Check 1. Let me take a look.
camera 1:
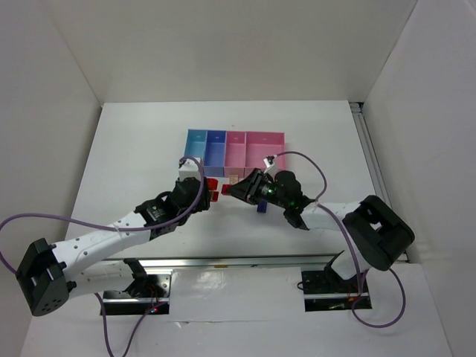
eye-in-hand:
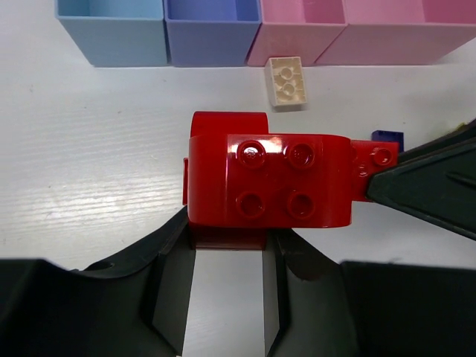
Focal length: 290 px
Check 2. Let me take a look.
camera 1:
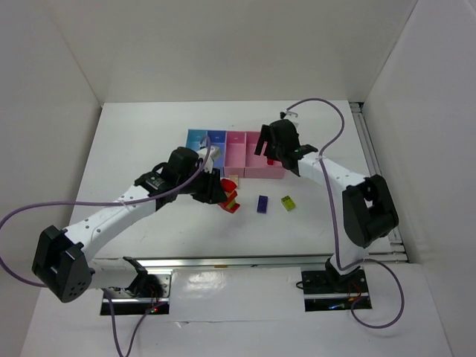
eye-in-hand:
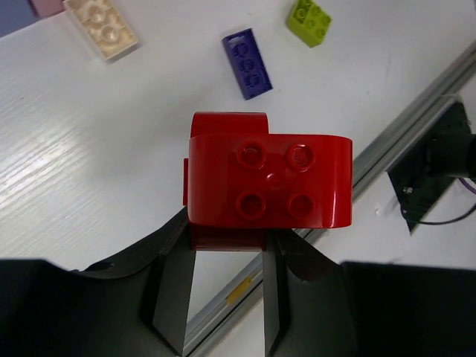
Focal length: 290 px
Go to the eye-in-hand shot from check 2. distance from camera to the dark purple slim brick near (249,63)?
The depth is 29.9 cm.
